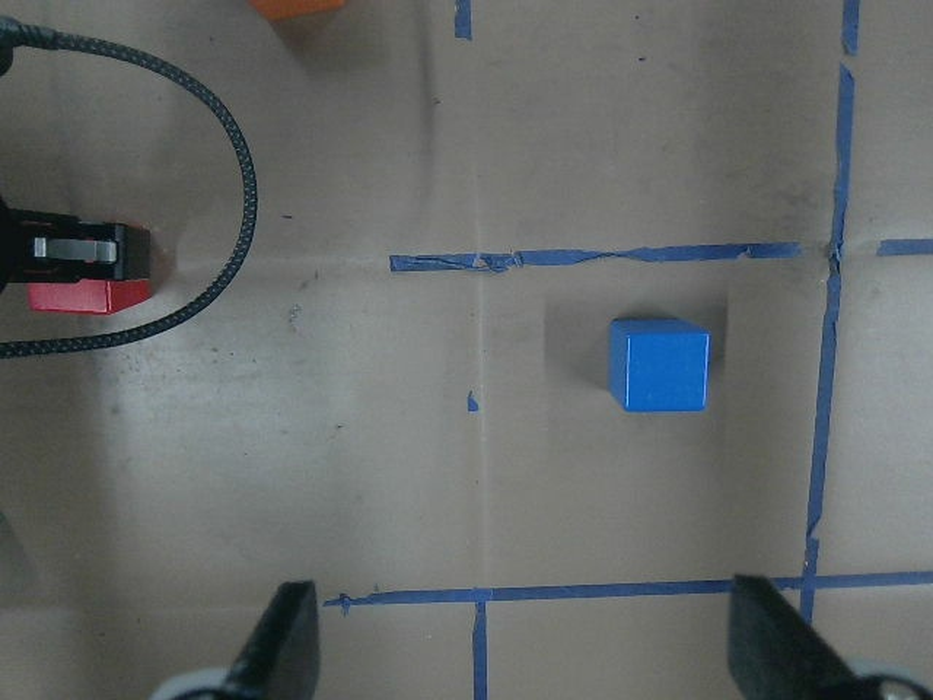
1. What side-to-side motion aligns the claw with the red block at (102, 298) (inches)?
Looks like 8.8 inches left.
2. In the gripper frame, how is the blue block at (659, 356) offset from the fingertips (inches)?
Shift 3.9 inches right, 1.1 inches up and 9.7 inches forward.
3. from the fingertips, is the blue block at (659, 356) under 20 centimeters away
No.
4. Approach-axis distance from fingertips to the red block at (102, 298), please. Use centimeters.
Close to 23.7 centimeters.
